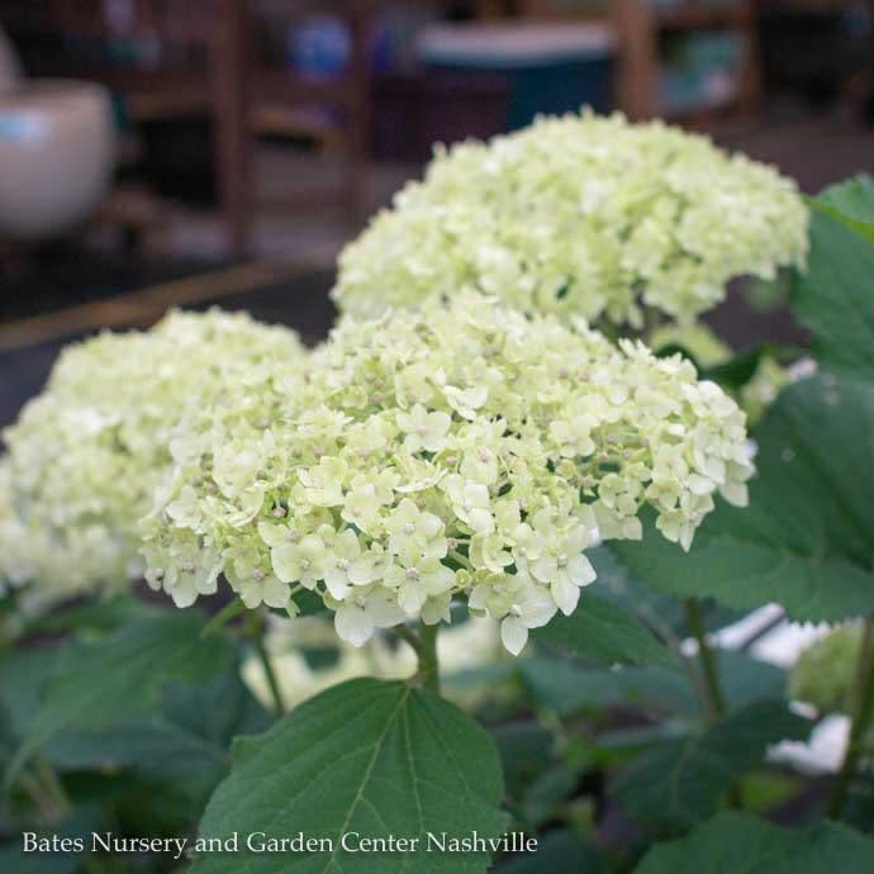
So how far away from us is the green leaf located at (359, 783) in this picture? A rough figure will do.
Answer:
587mm
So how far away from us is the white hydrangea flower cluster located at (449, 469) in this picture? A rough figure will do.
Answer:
576mm
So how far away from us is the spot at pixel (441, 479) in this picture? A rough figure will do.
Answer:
565mm
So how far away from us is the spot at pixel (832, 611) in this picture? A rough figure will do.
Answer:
674mm
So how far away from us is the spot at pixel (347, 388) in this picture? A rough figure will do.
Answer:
610mm
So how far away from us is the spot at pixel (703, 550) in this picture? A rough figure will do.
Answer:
676mm
